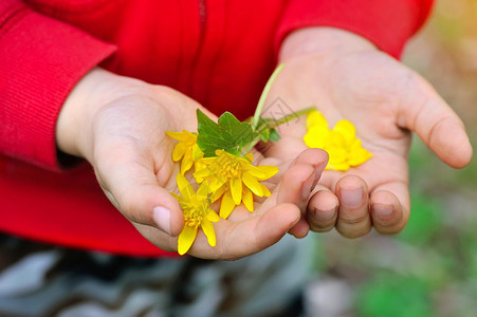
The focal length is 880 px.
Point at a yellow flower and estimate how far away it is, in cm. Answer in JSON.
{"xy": [234, 180], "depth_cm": 39.1}
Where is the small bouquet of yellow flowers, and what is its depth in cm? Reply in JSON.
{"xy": [232, 164], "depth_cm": 39.3}
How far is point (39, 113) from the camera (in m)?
0.416
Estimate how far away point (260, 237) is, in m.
0.359
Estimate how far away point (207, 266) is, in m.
0.526
